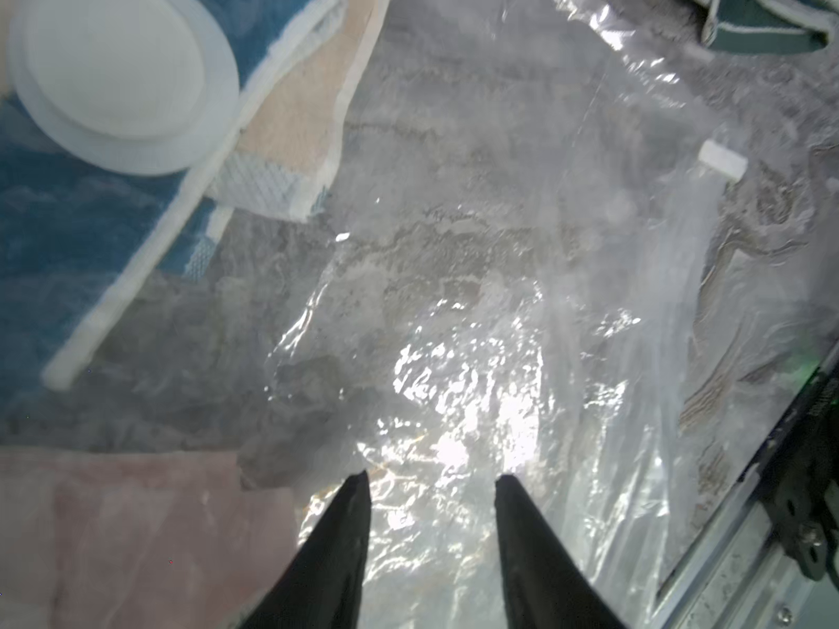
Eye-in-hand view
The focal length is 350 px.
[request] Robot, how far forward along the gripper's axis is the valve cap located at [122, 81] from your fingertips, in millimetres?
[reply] approximately 54 millimetres
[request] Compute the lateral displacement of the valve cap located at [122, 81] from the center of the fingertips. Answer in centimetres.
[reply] left: 8.9 centimetres
